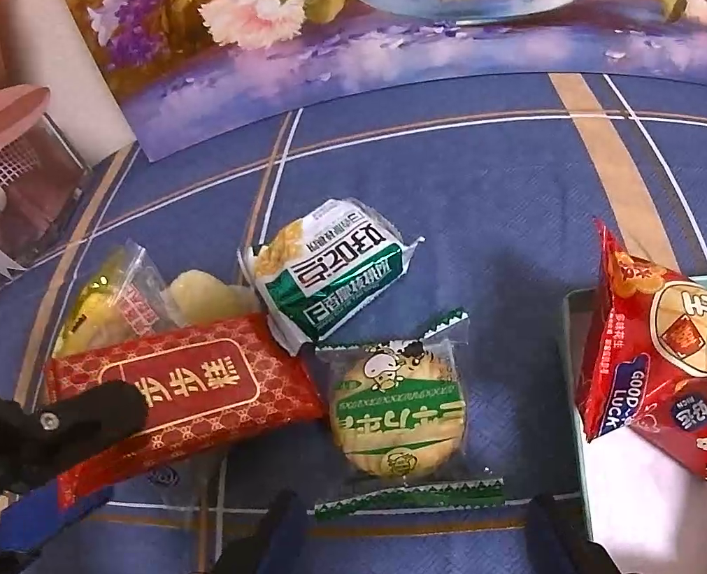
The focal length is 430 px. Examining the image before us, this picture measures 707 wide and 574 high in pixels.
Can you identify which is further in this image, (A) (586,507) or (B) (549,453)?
(B) (549,453)

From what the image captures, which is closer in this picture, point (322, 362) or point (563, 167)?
point (322, 362)

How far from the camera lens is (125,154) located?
1.402ft

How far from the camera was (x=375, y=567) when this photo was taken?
133 mm

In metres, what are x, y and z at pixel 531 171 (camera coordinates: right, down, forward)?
(0.095, -0.068, 0.219)

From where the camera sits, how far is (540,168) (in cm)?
21.9

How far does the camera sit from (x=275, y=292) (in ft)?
0.598

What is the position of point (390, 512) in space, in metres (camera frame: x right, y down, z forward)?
(0.013, 0.083, 0.144)

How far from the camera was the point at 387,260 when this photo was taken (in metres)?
0.182

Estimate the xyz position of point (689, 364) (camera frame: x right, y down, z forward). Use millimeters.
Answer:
(89, 16, 88)

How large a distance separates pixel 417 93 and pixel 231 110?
153 millimetres

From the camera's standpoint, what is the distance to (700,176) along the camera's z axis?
0.615 ft

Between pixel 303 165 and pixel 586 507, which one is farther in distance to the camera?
pixel 303 165

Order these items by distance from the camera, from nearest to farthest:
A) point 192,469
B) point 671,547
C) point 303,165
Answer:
1. point 671,547
2. point 192,469
3. point 303,165

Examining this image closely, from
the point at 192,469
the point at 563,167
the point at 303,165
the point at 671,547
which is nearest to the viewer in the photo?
the point at 671,547

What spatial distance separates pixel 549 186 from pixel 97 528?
30.9 cm

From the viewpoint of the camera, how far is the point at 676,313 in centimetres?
9.7

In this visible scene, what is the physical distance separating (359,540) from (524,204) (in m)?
0.176

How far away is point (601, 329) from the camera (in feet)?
0.357

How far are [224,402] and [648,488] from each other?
16.1 cm

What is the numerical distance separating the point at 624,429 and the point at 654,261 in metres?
0.087

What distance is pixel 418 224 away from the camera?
0.219m

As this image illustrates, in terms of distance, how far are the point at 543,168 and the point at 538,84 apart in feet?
0.333
